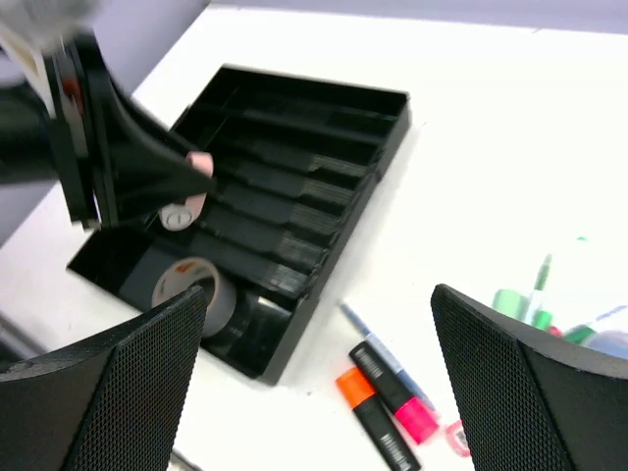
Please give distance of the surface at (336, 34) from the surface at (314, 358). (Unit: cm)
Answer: approximately 54.3 cm
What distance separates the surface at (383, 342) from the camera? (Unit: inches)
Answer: approximately 15.7 in
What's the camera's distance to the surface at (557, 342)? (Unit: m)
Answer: approximately 0.091 m
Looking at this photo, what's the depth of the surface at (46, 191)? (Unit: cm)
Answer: approximately 70.1 cm
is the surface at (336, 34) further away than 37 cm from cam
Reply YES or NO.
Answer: YES
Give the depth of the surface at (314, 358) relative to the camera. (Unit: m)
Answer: approximately 0.410 m
